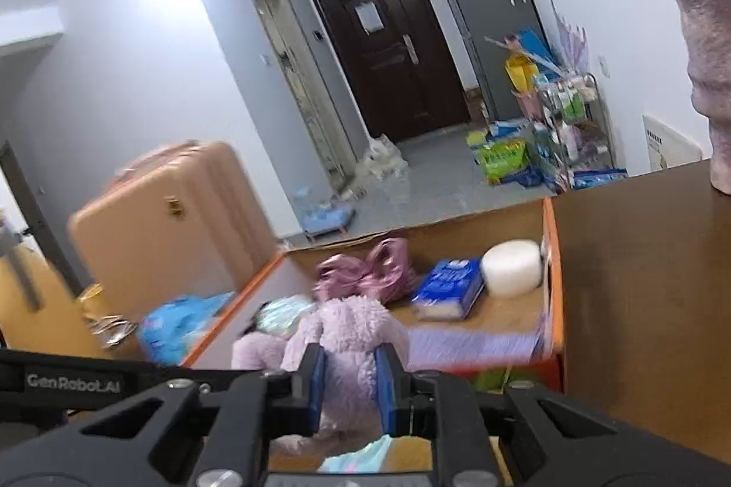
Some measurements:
(1) In the wrist camera image, does the blue packet at 453,285 need to be moved right or left to be at the orange strip at 223,319?
Solution: left
(2) Is the 4 cm finger gap too small to fit the blue packet at 453,285?
Solution: yes
